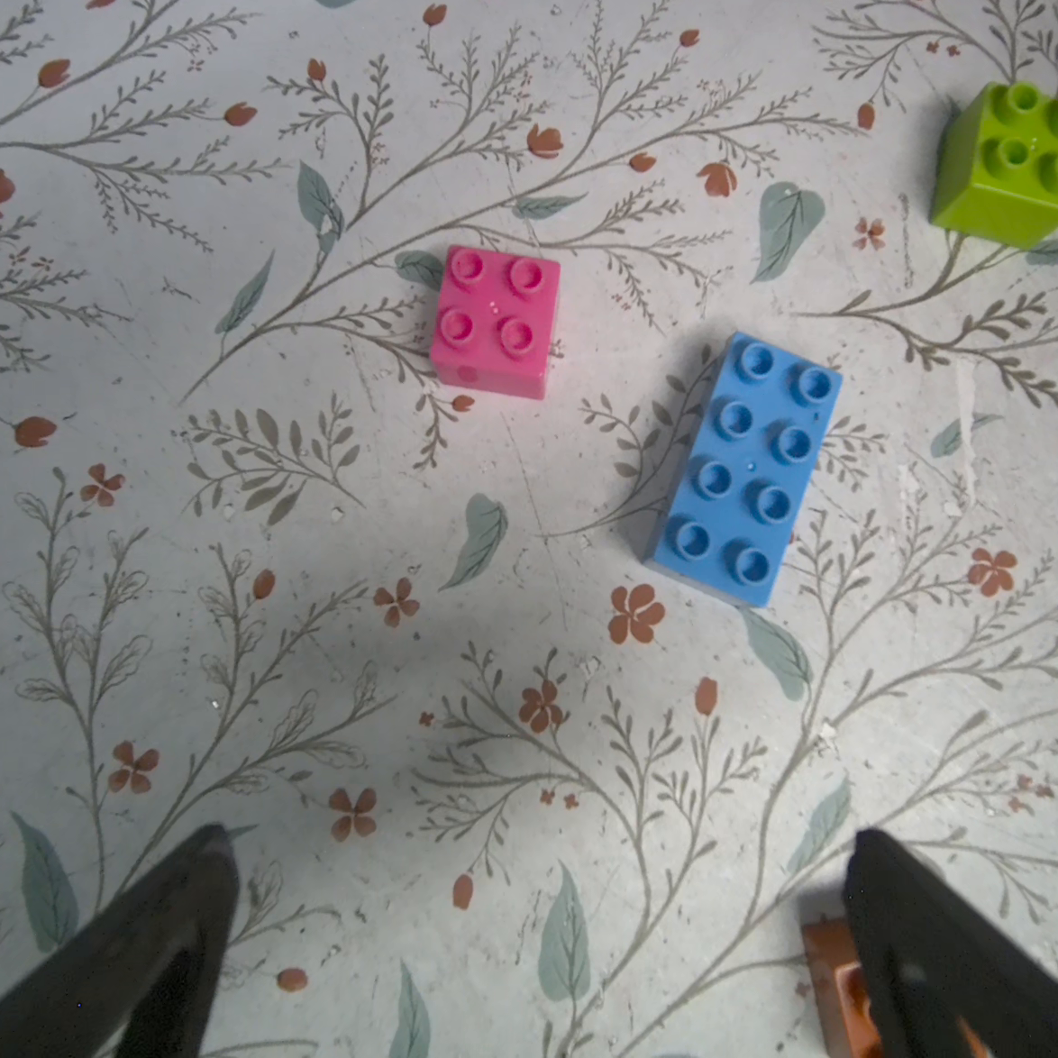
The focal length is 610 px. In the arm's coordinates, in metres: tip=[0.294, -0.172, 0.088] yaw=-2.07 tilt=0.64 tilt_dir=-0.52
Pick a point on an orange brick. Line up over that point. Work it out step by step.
Orange brick: pixel (834, 980)
Going straight down, the gripper lands at: (550, 760)
Offset right in the image ≈ 0.069 m
Offset up in the image ≈ -0.045 m
Image right, in the arm's axes = (cos(yaw), sin(yaw)) = (cos(-2.07), sin(-2.07)) = (-0.479, -0.878)
Image up, in the arm's axes = (-sin(yaw), cos(yaw)) = (0.878, -0.479)
Move = offset right × image right + offset up × image up = 0.069 × (-0.479, -0.878) + (-0.045) × (0.878, -0.479) = (-0.073, -0.039) m
New position = tip + move = (0.294, -0.172) + (-0.073, -0.039) = (0.221, -0.211) m
Length of the move = √((-0.073)² + (-0.039)²) = 0.083 m
Lined up before the move (within 0.02 m)? 0.083 ≥ 0.02, so no
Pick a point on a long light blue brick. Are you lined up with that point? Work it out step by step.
Long light blue brick: pixel (746, 467)
Going straight down, the gripper lands at: (550, 760)
Offset right in the image ≈ 0.052 m
Offset up in the image ≈ 0.073 m
Image right, in the arm's axes = (cos(yaw), sin(yaw)) = (cos(-2.07), sin(-2.07)) = (-0.479, -0.878)
Image up, in the arm's axes = (-sin(yaw), cos(yaw)) = (0.878, -0.479)
Move = offset right × image right + offset up × image up = 0.052 × (-0.479, -0.878) + 0.073 × (0.878, -0.479) = (0.039, -0.081) m
New position = tip + move = (0.294, -0.172) + (0.039, -0.081) = (0.333, -0.253) m
Length of the move = √(0.039² + (-0.081)²) = 0.090 m
Lined up (within 0.02 m)? 0.090 ≥ 0.02, so no
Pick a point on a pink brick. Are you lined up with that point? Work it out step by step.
Pink brick: pixel (496, 322)
Going straight down, the gripper lands at: (550, 760)
Offset right in the image ≈ -0.014 m
Offset up in the image ≈ 0.111 m
Image right, in the arm's axes = (cos(yaw), sin(yaw)) = (cos(-2.07), sin(-2.07)) = (-0.479, -0.878)
Image up, in the arm's axes = (-sin(yaw), cos(yaw)) = (0.878, -0.479)
Move = offset right × image right + offset up × image up = -0.014 × (-0.479, -0.878) + 0.111 × (0.878, -0.479) = (0.104, -0.041) m
New position = tip + move = (0.294, -0.172) + (0.104, -0.041) = (0.398, -0.213) m
Length of the move = √(0.104² + (-0.041)²) = 0.112 m
Lined up (within 0.02 m)? 0.112 ≥ 0.02, so no
